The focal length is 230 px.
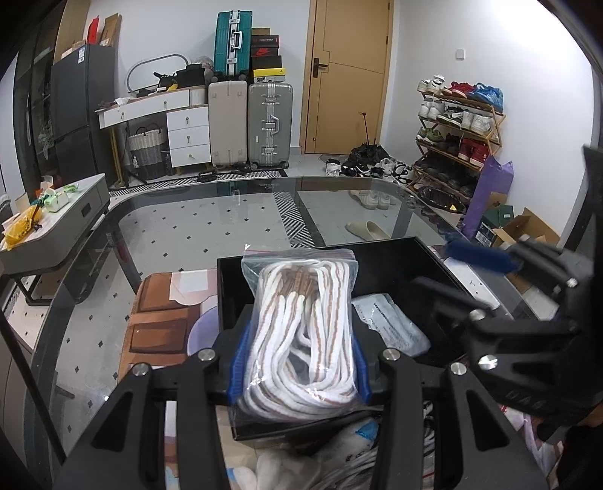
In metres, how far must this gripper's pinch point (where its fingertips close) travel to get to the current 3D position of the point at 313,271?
0.024

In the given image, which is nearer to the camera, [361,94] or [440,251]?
[440,251]

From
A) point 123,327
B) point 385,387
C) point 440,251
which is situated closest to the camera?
point 385,387

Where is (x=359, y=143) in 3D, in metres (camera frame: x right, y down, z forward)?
(0.665, -1.196, 2.340)

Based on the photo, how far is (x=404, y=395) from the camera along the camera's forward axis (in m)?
0.054

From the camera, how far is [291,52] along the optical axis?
62.35 inches

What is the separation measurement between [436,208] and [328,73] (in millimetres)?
1865

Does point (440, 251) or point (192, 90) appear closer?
point (440, 251)

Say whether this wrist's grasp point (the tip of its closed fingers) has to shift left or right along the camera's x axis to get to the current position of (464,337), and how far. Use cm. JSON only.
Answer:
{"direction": "right", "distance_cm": 7.7}

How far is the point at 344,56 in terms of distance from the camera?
168.0cm

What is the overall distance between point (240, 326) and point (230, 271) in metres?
0.072

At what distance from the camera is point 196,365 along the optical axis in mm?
67

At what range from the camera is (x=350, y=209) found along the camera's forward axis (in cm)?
44.8

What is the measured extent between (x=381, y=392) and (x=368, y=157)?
229.2 centimetres

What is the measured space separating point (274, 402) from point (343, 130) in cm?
257.6

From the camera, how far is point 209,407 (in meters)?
0.051

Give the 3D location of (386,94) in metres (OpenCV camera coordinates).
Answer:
(0.949, -1.728, 2.008)

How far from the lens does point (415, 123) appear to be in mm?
1794

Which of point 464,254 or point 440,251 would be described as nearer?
point 464,254

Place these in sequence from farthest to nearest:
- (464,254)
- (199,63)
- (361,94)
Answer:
1. (361,94)
2. (199,63)
3. (464,254)

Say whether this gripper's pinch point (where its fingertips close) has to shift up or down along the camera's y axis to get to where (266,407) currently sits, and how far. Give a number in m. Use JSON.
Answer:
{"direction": "down", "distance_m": 0.025}

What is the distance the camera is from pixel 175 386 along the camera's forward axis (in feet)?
0.199

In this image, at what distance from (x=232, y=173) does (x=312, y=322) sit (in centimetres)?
181.1

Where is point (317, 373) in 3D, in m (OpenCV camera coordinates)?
(0.007, 0.048, 0.082)

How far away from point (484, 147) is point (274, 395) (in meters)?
1.621

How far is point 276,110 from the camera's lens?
1526 mm

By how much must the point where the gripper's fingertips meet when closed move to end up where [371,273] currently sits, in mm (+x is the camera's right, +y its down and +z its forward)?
(65, -13, 76)
